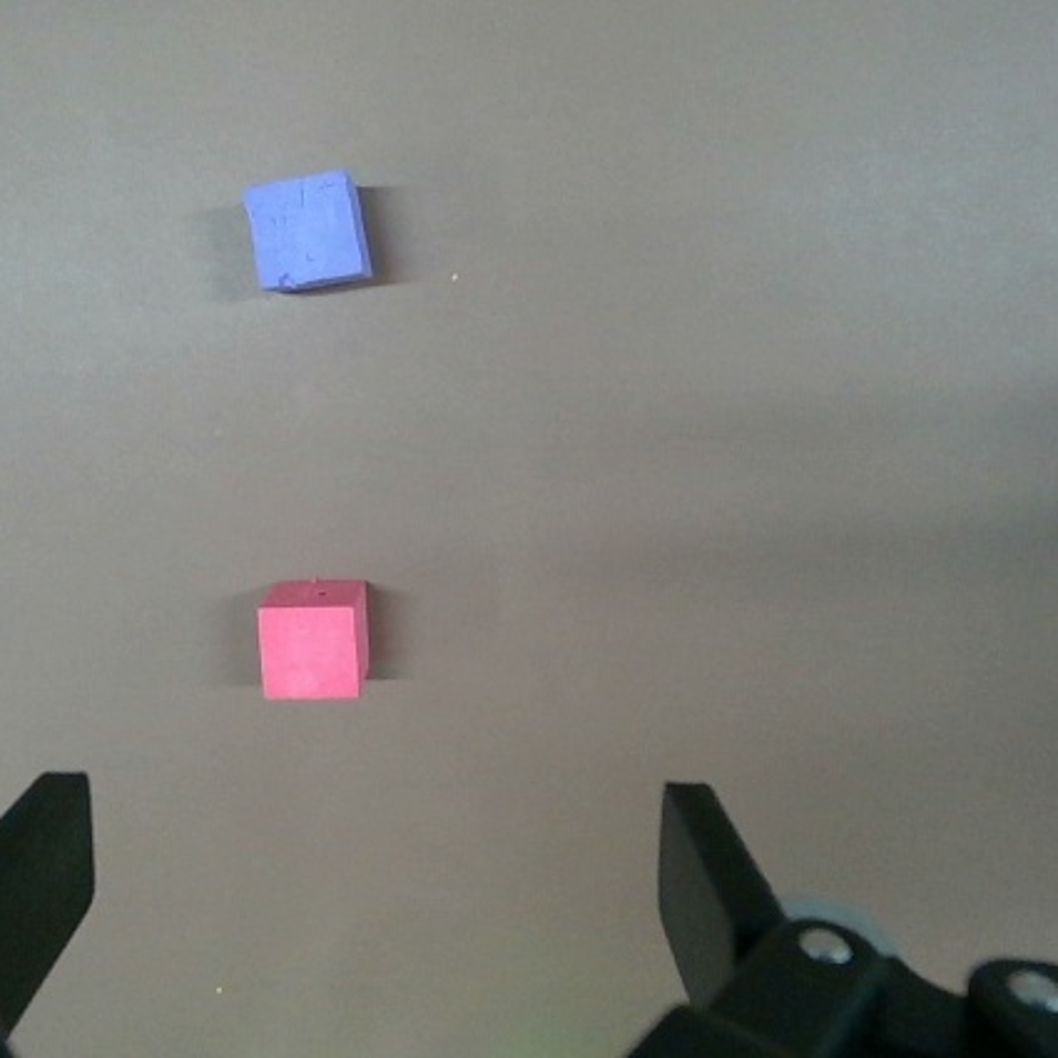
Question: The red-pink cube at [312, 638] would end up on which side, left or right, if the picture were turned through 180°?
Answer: Right.

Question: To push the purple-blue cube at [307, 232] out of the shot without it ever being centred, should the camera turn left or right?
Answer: Right.

